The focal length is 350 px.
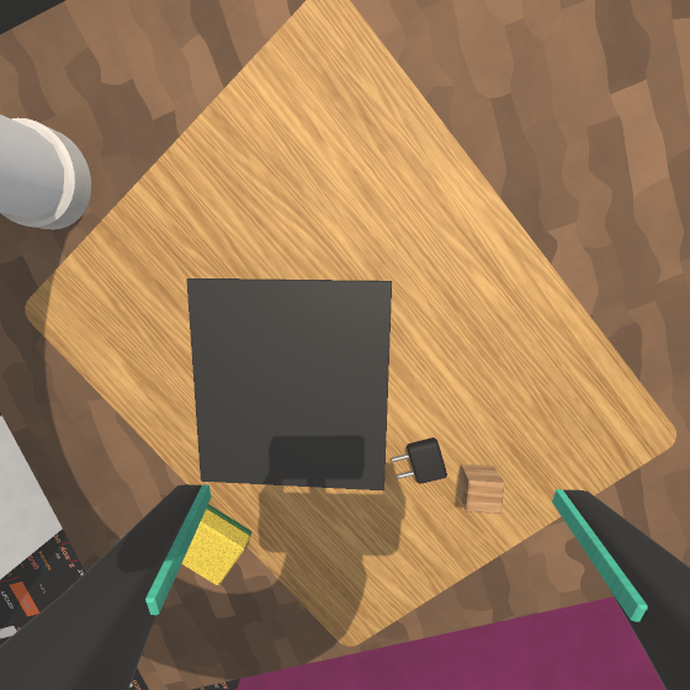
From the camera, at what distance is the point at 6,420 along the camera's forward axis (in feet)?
1.252

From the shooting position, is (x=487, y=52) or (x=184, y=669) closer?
(x=487, y=52)

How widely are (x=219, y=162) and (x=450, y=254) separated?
0.731 feet

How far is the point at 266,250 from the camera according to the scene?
0.327 meters

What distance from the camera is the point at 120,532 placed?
39.8 centimetres

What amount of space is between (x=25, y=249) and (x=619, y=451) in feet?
2.001

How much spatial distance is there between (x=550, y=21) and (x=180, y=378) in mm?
447

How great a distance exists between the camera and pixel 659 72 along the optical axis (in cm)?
28.2

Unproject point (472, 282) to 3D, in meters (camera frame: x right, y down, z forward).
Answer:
(0.116, -0.057, 0.320)

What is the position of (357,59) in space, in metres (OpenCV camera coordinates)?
(0.011, -0.237, 0.293)

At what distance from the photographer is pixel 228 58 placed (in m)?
0.301

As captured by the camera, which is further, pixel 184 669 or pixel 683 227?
pixel 184 669

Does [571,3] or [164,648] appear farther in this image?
[164,648]

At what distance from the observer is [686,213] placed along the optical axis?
0.299m

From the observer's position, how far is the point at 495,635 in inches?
21.25

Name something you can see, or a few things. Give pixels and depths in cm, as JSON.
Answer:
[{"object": "box", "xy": [291, 381], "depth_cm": 29.3}, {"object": "sponge", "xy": [216, 545], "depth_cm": 35.8}, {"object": "cube", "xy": [481, 488], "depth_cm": 32.2}, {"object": "charger", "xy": [424, 461], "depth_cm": 34.0}]

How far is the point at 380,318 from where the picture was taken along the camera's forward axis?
278mm

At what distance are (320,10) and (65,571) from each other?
1907 mm
